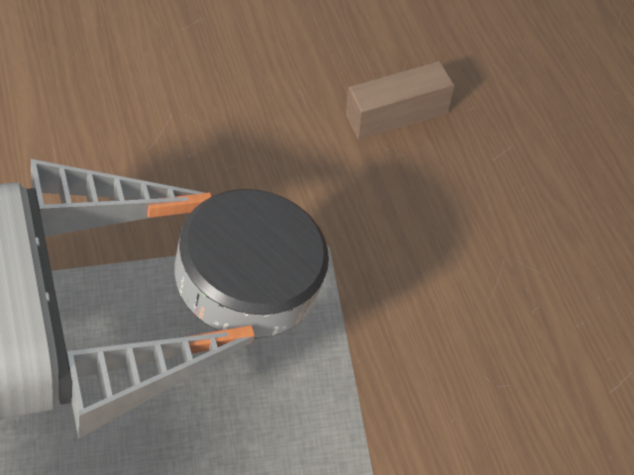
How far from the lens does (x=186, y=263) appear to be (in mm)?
500

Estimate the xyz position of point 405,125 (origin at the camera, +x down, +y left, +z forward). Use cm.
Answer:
(-8.7, -6.9, 71.3)

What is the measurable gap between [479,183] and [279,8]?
0.764 feet

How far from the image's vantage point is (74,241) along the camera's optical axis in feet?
2.15

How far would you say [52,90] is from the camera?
0.72 metres

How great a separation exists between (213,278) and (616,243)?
1.053 ft

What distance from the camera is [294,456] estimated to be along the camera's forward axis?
578 mm

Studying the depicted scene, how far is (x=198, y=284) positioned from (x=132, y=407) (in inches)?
2.87

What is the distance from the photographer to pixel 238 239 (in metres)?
0.51

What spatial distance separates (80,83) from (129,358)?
333mm

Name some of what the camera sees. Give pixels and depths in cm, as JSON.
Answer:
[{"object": "block", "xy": [398, 100], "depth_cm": 68.2}]

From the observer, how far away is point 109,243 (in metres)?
0.65

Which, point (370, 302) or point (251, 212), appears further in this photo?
point (370, 302)

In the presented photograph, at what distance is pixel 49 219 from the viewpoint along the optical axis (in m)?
0.51

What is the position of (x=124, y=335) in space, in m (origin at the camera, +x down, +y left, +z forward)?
(0.066, 0.129, 0.617)

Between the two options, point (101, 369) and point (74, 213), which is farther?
point (74, 213)

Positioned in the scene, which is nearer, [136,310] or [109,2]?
[136,310]

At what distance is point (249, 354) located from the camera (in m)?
0.61
